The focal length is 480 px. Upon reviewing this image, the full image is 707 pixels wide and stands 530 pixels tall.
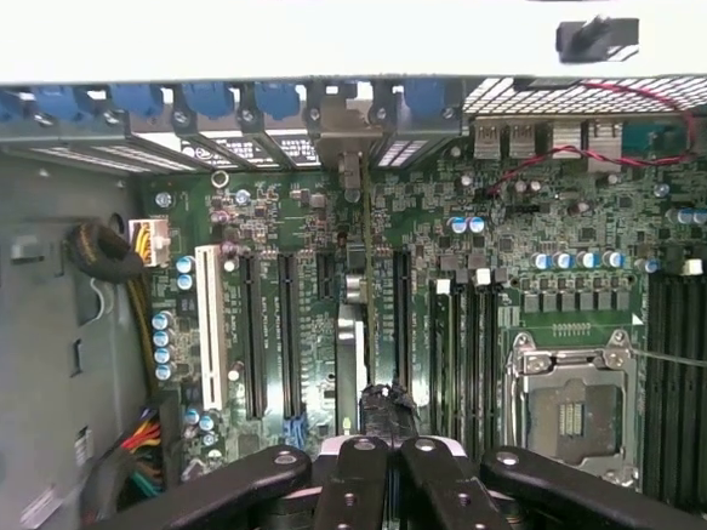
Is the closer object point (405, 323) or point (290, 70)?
point (290, 70)

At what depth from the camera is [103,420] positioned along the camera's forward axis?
0.22 m

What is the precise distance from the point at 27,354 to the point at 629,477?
0.31 meters

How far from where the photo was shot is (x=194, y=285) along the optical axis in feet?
0.83

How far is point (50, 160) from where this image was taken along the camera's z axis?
181 mm

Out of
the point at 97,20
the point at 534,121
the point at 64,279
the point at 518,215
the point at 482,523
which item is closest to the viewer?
the point at 482,523

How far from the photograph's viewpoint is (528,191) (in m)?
0.25

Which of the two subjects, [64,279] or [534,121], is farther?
[534,121]

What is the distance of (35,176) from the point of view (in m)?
0.18

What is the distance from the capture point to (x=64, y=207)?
0.20 metres

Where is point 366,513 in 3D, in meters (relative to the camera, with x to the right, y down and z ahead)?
(0.002, 0.042, 0.081)

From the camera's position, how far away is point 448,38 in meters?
0.10

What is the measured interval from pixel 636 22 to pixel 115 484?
24.5 cm

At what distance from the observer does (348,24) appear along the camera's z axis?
103 millimetres

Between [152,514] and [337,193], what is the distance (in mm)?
193

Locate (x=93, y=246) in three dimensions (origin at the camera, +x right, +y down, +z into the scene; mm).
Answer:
(-106, -7, 195)

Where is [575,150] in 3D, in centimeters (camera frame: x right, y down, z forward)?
(9.7, -5.0, 20.5)

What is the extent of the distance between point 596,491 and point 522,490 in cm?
1.4

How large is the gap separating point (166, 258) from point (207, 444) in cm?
10.4

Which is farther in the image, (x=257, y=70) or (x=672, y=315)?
(x=672, y=315)

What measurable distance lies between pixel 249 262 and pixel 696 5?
0.21 meters

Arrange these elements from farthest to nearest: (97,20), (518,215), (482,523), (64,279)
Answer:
(518,215), (64,279), (97,20), (482,523)

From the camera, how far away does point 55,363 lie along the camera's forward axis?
0.614ft
